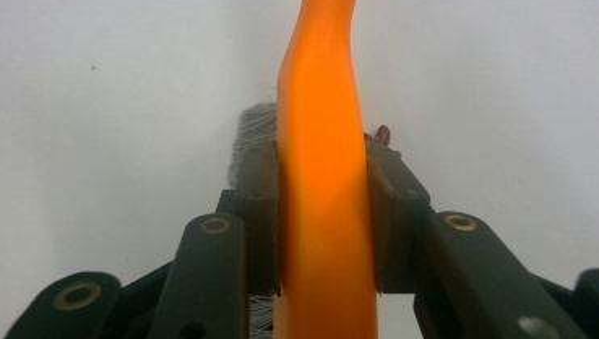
Input: Out of pixel column 317, row 242 and pixel column 377, row 111, which one is the farther away?
Output: pixel column 377, row 111
Input: How far apart are pixel column 442, row 94 and pixel column 530, row 163 in real space, point to point?
Output: 2.0 inches
Input: How far into the scene is pixel column 418, row 182, counting from the camera?
Output: 3.2 inches
Input: depth from camera for pixel column 530, row 163
Output: 6.5 inches
